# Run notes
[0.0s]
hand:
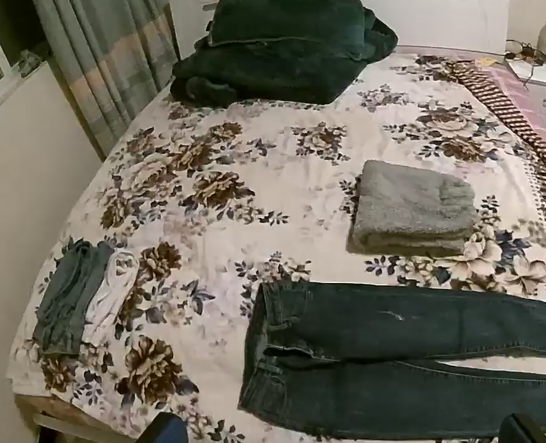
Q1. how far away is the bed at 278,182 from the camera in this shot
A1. 1.11 metres.

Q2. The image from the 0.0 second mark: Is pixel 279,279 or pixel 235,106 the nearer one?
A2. Pixel 279,279.

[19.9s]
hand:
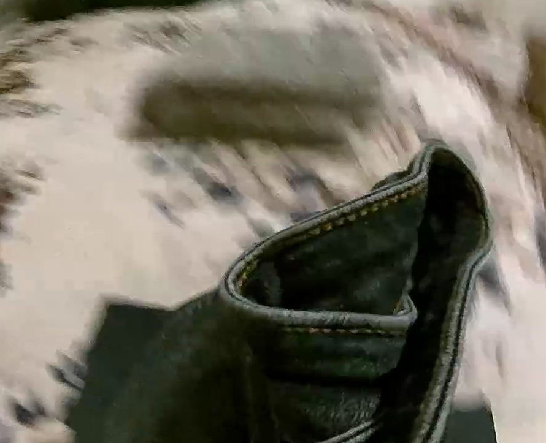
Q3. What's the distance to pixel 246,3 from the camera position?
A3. 1.14 metres.

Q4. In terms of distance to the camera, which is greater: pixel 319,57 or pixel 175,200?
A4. Pixel 319,57.

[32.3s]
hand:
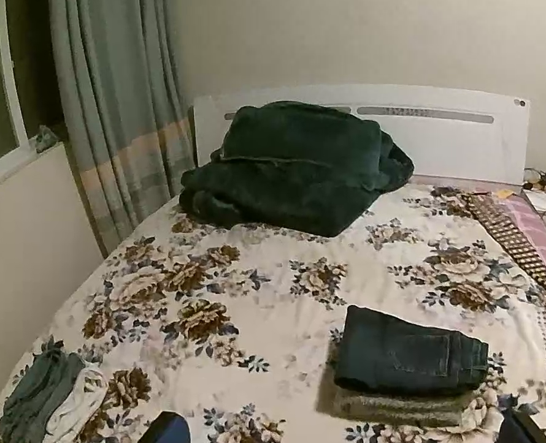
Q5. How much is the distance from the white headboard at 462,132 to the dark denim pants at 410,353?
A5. 1.40 metres.

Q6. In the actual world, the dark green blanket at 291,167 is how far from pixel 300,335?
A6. 0.75 metres.

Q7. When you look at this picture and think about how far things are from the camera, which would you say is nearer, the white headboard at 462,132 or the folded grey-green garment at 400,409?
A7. The folded grey-green garment.

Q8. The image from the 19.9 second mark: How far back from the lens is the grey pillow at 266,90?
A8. 0.41 metres.

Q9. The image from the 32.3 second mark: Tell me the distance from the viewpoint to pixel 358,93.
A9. 1.80 metres.

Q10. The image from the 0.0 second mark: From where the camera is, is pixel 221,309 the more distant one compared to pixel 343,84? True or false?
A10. False.

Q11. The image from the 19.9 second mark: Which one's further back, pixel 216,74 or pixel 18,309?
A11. Pixel 216,74.

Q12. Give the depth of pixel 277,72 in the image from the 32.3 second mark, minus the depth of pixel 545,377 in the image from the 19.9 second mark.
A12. 1.65 metres.

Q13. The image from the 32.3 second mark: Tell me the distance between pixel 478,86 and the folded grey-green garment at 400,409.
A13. 1.64 metres.

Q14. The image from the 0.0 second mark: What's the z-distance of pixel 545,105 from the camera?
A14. 1.54 metres.

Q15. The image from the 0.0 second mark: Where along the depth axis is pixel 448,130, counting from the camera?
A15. 1.16 metres.

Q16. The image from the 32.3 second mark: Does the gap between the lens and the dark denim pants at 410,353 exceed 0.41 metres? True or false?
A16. True.

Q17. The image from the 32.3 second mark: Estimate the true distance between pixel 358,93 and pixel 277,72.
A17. 0.44 metres.

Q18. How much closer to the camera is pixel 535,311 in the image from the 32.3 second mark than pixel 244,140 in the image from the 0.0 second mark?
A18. 0.46 metres.

